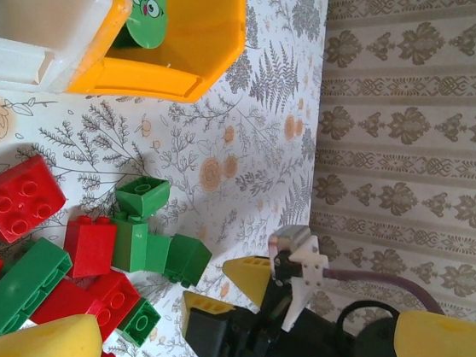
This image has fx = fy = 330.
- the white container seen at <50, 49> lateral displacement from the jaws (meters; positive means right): -0.100
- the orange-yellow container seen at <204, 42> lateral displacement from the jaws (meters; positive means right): -0.033
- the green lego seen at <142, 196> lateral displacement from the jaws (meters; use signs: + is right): -0.079
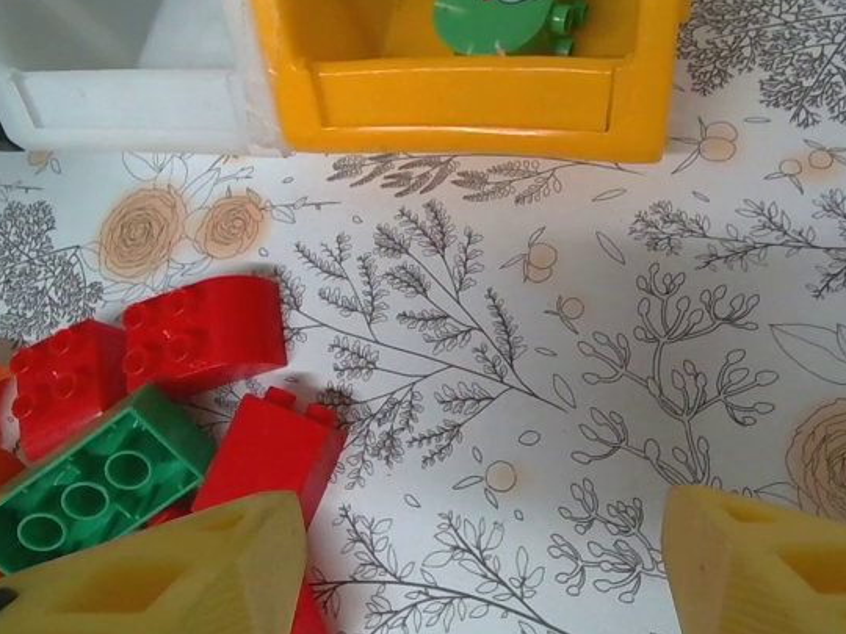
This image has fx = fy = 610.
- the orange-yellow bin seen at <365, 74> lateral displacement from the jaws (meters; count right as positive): -0.033
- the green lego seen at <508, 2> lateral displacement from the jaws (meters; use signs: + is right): 0.010
